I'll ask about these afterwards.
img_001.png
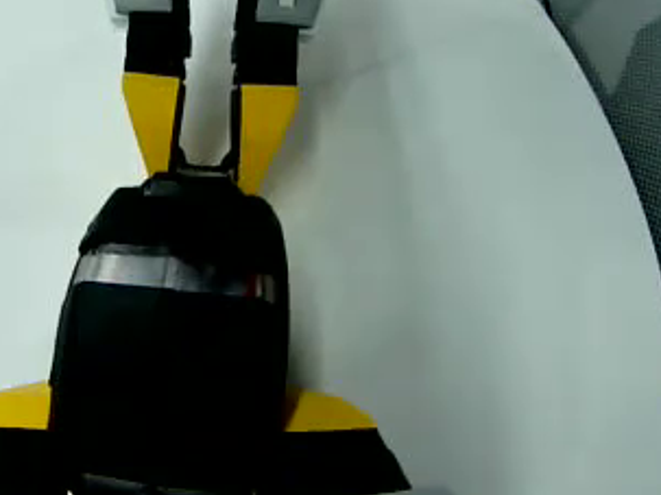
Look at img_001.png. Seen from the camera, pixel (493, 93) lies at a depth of 25.3 cm.
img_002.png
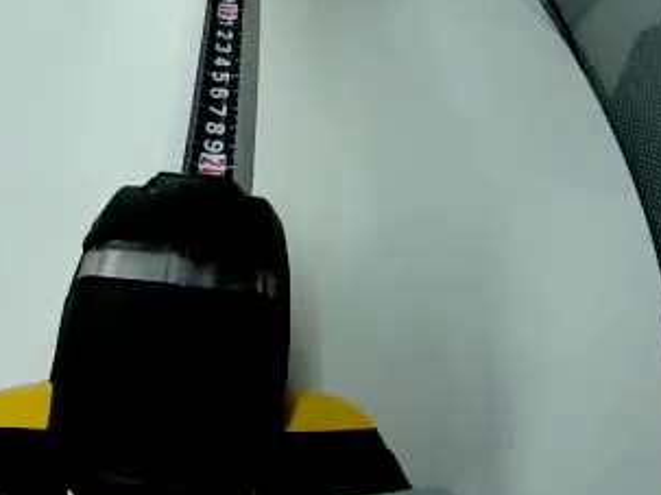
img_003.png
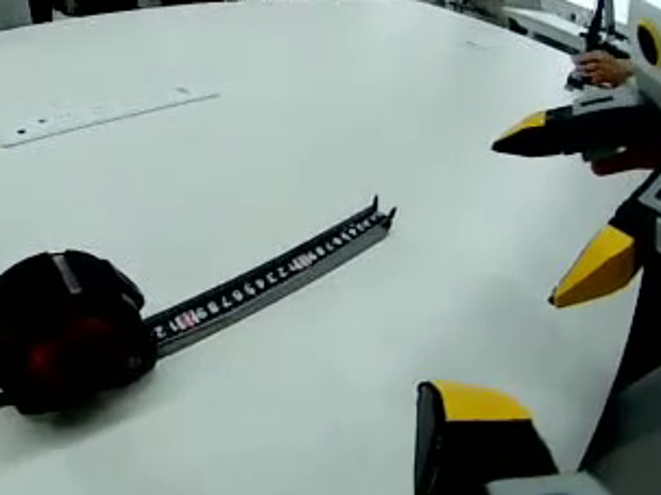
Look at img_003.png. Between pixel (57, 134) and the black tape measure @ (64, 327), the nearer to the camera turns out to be the black tape measure @ (64, 327).
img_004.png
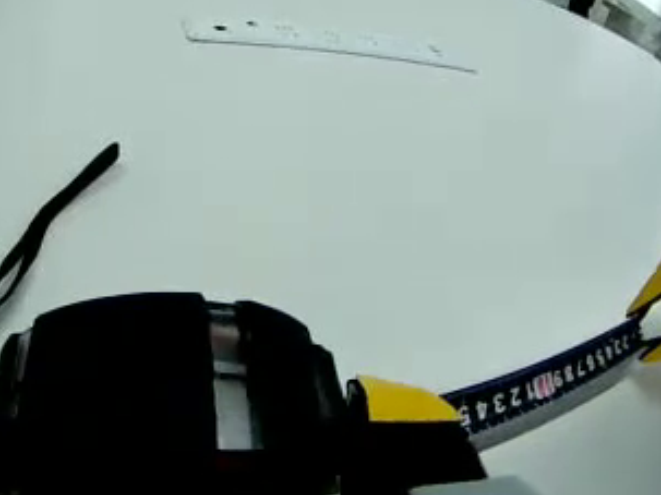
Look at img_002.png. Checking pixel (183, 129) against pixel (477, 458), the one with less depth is pixel (477, 458).
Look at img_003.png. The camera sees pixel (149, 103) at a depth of 52.9 cm.
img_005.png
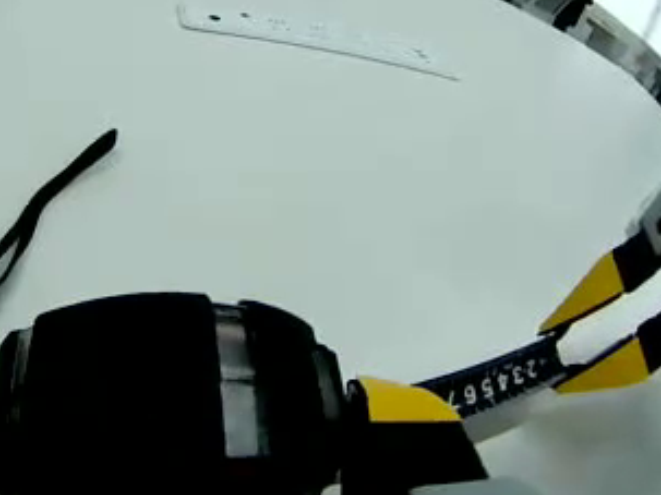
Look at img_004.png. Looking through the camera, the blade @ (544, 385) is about 19.8 cm away.
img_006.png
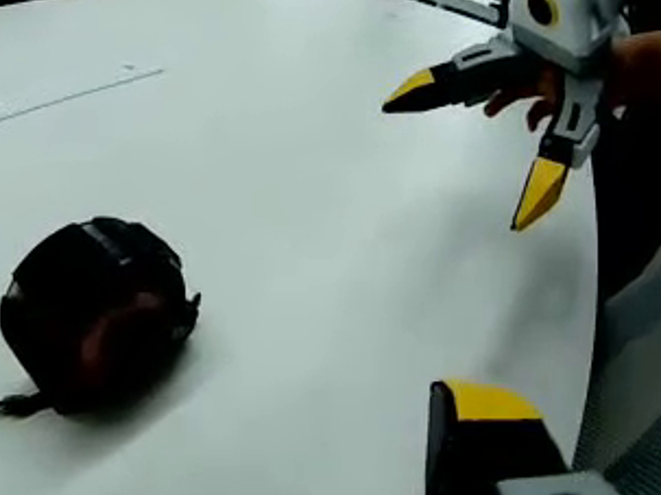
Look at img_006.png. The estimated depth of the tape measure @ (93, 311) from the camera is 15.4 cm.
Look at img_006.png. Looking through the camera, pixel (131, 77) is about 50.7 cm away.
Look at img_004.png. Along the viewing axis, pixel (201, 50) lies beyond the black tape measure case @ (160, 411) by 24.9 cm.
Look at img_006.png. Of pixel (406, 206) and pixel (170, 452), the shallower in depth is pixel (170, 452).
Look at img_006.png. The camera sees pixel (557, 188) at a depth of 28.0 cm.
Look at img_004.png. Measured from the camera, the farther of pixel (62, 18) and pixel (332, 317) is pixel (62, 18).
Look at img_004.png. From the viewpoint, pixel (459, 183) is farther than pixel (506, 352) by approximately 8.0 cm.
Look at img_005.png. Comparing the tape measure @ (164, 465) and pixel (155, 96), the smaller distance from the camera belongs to the tape measure @ (164, 465).
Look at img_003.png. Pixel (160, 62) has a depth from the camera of 66.8 cm.
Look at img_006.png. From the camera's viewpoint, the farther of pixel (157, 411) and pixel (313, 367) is pixel (313, 367).
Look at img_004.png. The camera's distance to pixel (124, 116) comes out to 24.0 cm.
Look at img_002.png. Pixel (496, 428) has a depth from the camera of 16.6 cm.
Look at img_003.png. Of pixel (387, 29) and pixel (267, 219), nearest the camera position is pixel (267, 219).
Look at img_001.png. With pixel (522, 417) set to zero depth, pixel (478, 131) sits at 6.4 cm.
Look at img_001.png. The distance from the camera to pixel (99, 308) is 7.2 cm.
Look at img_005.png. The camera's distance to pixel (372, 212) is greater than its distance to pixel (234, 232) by 4.9 cm.
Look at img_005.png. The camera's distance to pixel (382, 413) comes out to 9.9 cm.
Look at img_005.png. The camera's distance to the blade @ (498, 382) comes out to 18.0 cm.
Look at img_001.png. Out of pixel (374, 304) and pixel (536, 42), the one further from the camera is pixel (536, 42).
